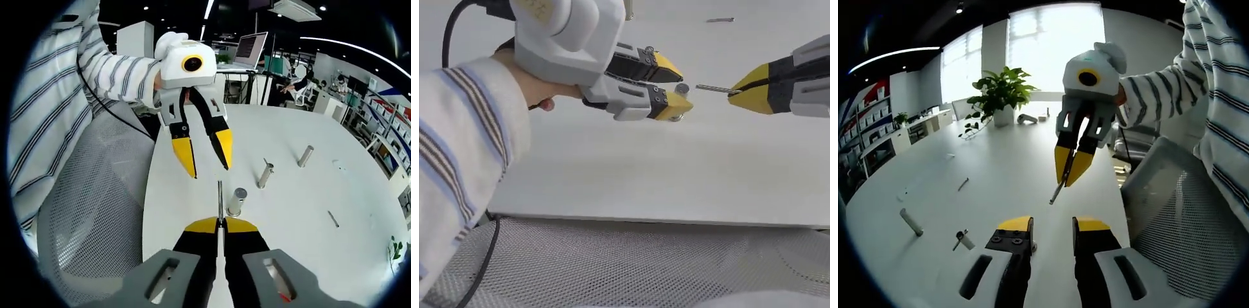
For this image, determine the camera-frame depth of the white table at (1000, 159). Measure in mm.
About 448 mm.

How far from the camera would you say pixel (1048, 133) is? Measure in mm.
About 652 mm.

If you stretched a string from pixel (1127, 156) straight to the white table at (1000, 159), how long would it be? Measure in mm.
About 968 mm.

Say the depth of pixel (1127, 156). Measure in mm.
About 980 mm.

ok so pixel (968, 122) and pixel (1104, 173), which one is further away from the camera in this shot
Pixel (968, 122).

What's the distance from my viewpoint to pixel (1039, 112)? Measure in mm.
About 1126 mm.

